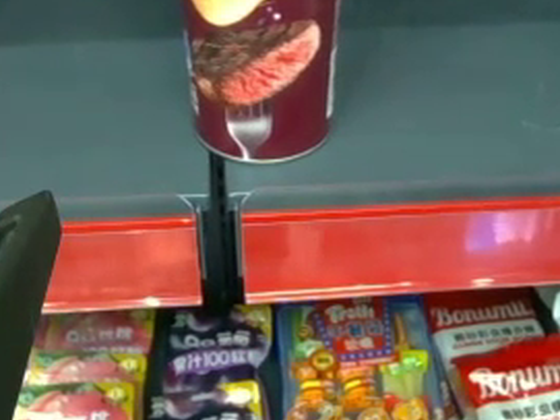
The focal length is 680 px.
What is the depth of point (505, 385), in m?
0.68
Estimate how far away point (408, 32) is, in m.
0.38
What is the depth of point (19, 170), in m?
0.30
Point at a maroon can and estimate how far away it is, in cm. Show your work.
Location: (259, 1)
Edge pixels: (184, 13), (335, 13)
Size in pixels = 335 - 184 = 151 px
True size: about 5.7 cm
Depth = focal length * true size / size in pixels = 680 * 5.7 / 151 = 25.7 cm
